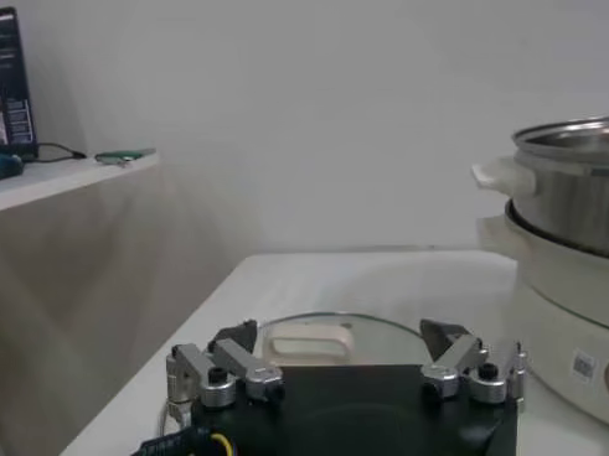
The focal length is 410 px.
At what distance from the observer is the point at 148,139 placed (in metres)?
0.794

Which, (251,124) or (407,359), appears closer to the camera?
(407,359)

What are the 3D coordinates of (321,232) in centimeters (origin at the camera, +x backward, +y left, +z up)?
(-76.3, -3.2, -0.8)

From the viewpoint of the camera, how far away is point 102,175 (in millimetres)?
549

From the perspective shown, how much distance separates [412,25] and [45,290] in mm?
969

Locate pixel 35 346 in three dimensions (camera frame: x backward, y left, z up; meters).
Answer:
(-1.039, 0.681, -0.299)

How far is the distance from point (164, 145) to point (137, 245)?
22.9 centimetres

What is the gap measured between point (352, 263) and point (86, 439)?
44.9 centimetres

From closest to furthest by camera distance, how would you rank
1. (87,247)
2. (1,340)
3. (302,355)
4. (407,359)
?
1. (302,355)
2. (407,359)
3. (87,247)
4. (1,340)

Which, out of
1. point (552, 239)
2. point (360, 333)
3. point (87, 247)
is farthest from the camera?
point (87, 247)

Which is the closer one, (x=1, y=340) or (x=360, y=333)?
(x=360, y=333)

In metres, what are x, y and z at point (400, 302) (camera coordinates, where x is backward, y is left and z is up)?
(-0.547, -0.129, -0.101)

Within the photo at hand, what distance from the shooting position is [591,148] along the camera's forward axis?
0.437m

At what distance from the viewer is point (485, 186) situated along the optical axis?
1.154 feet

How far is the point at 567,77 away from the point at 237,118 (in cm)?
53.0

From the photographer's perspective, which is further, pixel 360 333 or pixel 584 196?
pixel 360 333

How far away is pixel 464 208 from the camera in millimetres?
687

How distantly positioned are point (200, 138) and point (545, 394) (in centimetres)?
66.1

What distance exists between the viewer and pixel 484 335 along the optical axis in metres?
0.452

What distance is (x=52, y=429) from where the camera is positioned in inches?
44.24

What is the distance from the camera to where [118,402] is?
42.0cm

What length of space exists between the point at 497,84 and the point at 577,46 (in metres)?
0.114

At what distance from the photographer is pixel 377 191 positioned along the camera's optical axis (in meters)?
0.715
